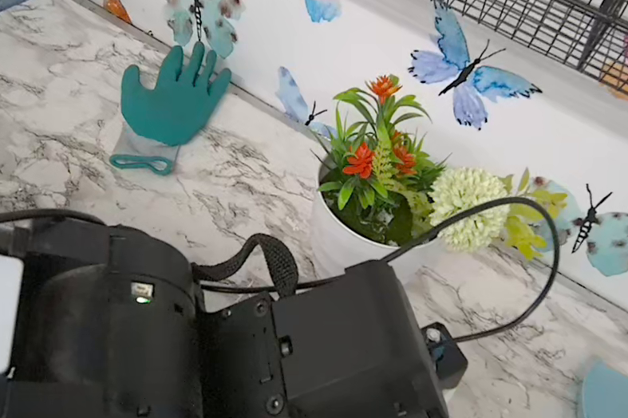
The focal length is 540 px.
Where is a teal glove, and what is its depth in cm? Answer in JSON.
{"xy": [168, 111], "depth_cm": 65.3}
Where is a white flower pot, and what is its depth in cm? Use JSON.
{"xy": [338, 247], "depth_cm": 46.5}
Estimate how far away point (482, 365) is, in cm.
52.1
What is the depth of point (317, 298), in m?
0.204
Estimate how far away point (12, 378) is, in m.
0.142
